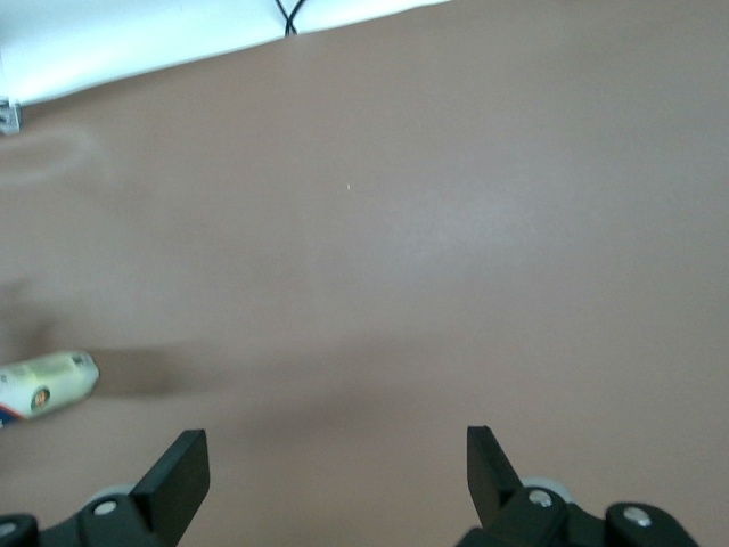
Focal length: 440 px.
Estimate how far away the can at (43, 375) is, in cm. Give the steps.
Real span ~ 7.6 cm
Opposite edges: (39, 356), (52, 411)
Apparent span = sqrt((52 - 39)**2 + (411 - 356)**2) = 57 px
Distance from the camera = focal length * real span / apparent span = 440 * 7.6 / 57 = 58.7 cm
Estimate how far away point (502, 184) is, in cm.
62.8
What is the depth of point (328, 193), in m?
0.646
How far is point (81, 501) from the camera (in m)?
0.670
